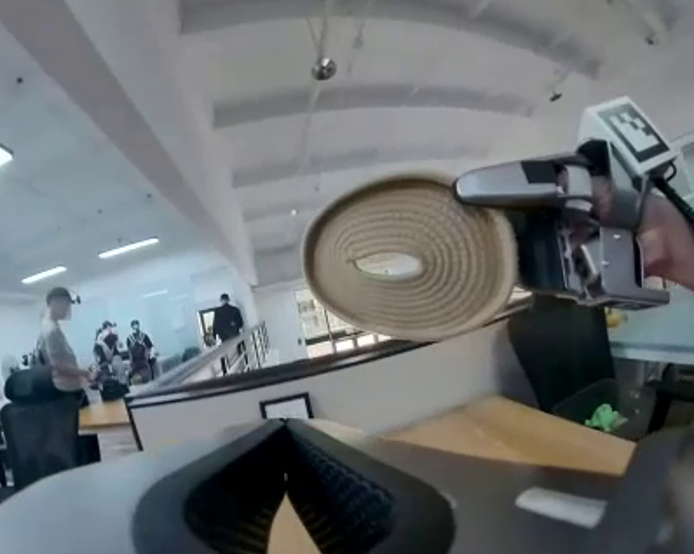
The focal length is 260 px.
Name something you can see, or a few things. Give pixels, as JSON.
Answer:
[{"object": "lid", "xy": [407, 260]}]

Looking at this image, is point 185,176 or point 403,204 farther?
point 185,176

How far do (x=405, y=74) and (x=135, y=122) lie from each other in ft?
12.383

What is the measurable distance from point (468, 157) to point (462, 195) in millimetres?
7042

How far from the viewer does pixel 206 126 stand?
2661 millimetres

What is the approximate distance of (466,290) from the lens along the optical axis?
230mm

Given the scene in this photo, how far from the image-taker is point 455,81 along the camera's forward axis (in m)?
3.673

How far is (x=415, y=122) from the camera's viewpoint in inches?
177.52

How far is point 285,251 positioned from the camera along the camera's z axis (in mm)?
5971

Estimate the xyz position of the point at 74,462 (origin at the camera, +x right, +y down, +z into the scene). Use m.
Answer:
(-1.142, 0.818, 0.590)

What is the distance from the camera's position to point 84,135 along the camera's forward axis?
1.909 m

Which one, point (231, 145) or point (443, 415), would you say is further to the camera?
point (231, 145)

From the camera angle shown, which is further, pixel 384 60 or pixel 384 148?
pixel 384 148

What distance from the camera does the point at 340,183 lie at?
5.802 m

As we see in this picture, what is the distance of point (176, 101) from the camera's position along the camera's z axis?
55.70 inches

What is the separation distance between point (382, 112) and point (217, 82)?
2.576 meters

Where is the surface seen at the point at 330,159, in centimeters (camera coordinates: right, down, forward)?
(-26.5, -230.6, 497.0)

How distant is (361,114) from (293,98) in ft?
3.831
